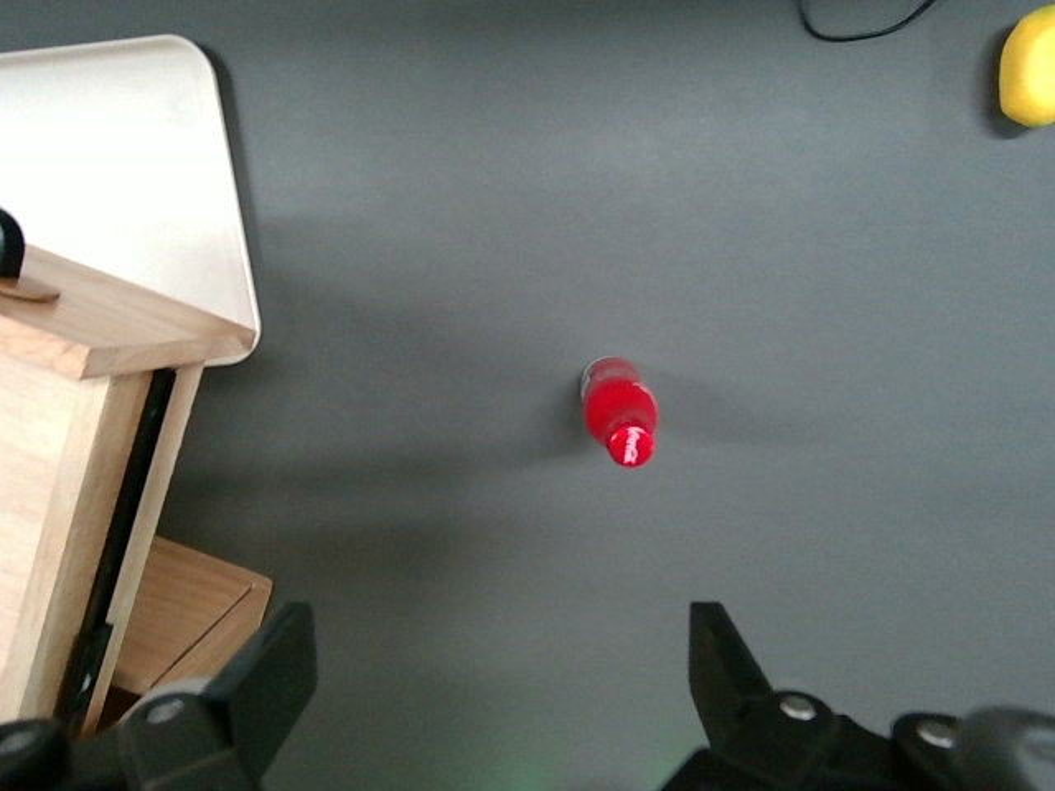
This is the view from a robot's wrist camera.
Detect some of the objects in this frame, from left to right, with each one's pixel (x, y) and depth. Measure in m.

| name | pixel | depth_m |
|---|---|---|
| wooden cabinet | [99, 383] | 0.295 |
| white tray | [114, 157] | 0.540 |
| red bottle | [620, 411] | 0.412 |

